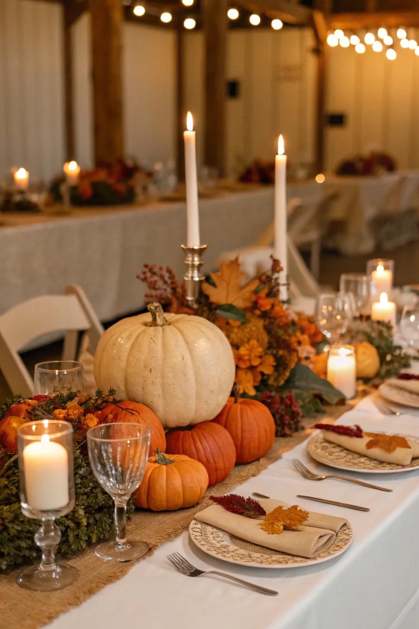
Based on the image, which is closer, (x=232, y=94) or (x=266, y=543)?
(x=266, y=543)

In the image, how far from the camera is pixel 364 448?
4.59 feet

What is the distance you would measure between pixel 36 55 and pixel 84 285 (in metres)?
6.61

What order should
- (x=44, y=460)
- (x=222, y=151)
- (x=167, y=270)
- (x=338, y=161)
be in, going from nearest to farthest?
(x=44, y=460) → (x=167, y=270) → (x=222, y=151) → (x=338, y=161)

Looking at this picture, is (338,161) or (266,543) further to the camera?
(338,161)

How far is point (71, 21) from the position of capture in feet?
34.8

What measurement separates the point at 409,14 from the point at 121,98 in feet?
21.7

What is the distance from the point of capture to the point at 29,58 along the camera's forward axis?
33.1 ft

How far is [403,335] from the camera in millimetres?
2054

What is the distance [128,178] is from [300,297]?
268 centimetres

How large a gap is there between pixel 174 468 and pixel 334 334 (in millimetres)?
923

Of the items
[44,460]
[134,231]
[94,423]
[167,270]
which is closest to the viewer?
[44,460]

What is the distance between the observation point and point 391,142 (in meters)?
13.1

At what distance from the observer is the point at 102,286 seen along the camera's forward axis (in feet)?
16.0

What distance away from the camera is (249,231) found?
653 centimetres

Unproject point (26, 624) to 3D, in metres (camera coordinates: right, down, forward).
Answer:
(-0.21, 0.36, 0.90)

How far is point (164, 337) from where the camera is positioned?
1.35m

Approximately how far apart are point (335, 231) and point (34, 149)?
4170 mm

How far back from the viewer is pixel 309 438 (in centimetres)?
149

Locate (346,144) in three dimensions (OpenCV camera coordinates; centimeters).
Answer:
(239, -296, 1349)

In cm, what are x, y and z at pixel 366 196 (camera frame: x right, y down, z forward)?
(187, -140, 922)

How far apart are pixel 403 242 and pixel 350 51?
4.06 meters

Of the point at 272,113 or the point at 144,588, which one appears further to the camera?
the point at 272,113
